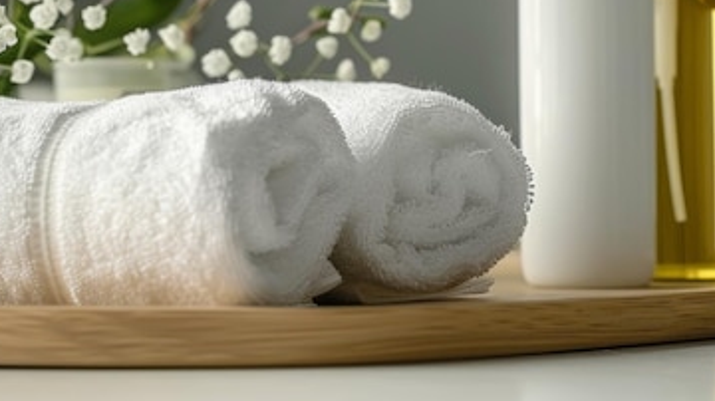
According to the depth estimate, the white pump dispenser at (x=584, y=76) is 117.3 cm from the camera.
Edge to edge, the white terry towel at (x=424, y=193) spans 8.0 cm.
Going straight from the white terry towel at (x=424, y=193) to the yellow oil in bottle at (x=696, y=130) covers 20.1 cm.
